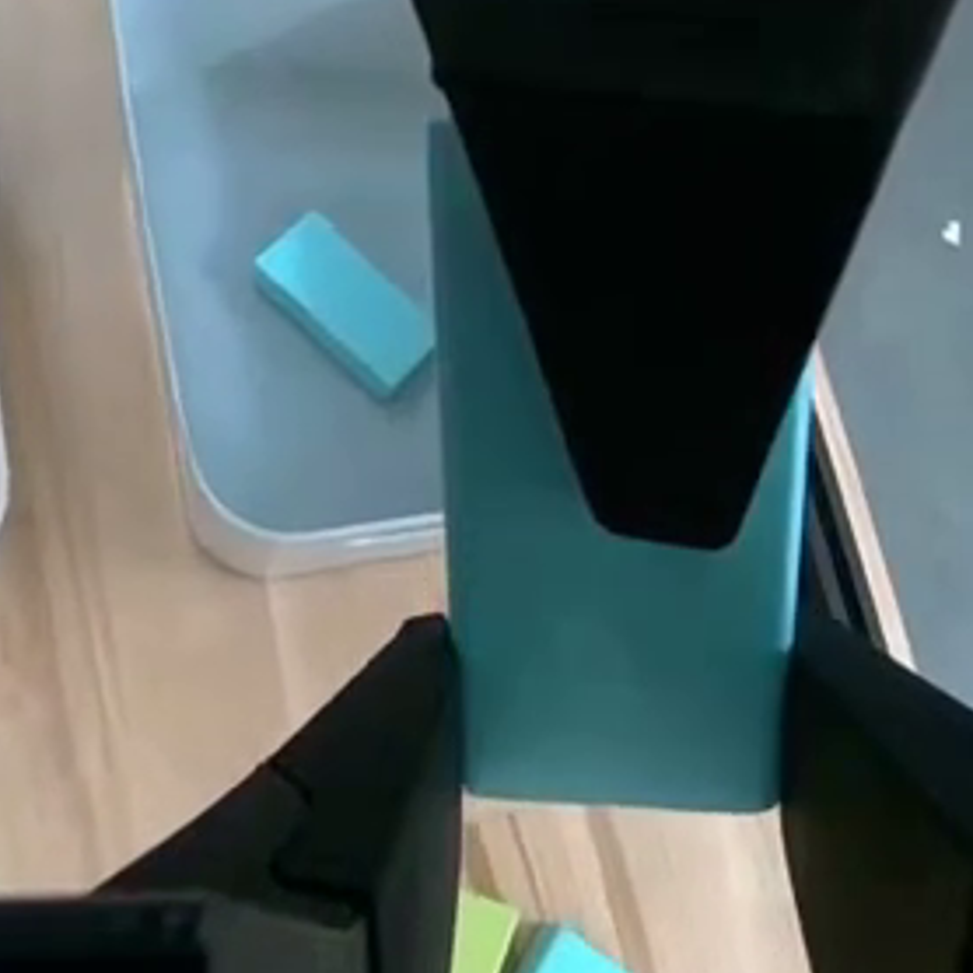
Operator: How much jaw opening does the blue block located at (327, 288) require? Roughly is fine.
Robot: I'd put it at 3 centimetres.
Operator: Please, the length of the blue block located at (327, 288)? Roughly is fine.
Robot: Estimated 6 centimetres.
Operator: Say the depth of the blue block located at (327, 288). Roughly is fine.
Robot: About 37 centimetres from the camera.
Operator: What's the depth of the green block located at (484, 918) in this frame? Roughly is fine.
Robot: About 33 centimetres from the camera.
